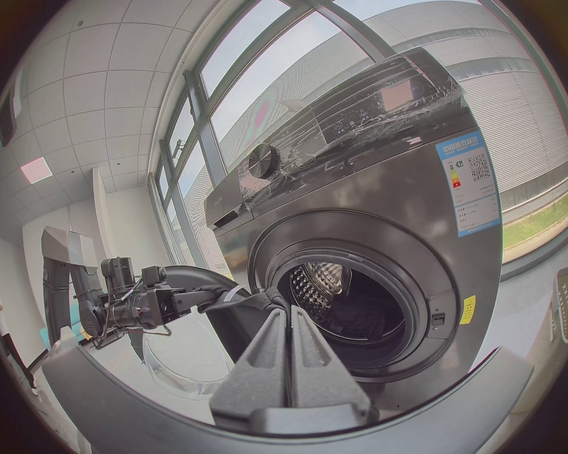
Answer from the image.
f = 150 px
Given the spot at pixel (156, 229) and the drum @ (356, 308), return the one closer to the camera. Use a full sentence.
From the camera's viewpoint, the closer of the spot at pixel (156, 229) and the drum @ (356, 308) is the drum @ (356, 308).
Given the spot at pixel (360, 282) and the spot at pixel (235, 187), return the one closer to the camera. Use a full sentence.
From the camera's viewpoint, the closer of the spot at pixel (360, 282) and the spot at pixel (235, 187) is the spot at pixel (235, 187).
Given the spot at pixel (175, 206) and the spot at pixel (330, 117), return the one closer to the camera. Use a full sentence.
From the camera's viewpoint, the closer of the spot at pixel (175, 206) and the spot at pixel (330, 117) is the spot at pixel (330, 117).
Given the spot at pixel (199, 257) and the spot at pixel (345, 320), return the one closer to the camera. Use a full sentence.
From the camera's viewpoint, the closer of the spot at pixel (199, 257) and the spot at pixel (345, 320) is the spot at pixel (345, 320).
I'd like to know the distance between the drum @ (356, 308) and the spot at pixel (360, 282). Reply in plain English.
Straight-line distance, the drum @ (356, 308) to the spot at pixel (360, 282): 98 mm.
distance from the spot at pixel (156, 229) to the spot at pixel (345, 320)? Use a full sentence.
The segment joining the spot at pixel (156, 229) and the spot at pixel (345, 320) has a length of 4053 mm.
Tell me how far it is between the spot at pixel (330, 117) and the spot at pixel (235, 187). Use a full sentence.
Between the spot at pixel (330, 117) and the spot at pixel (235, 187), the distance is 224 mm.
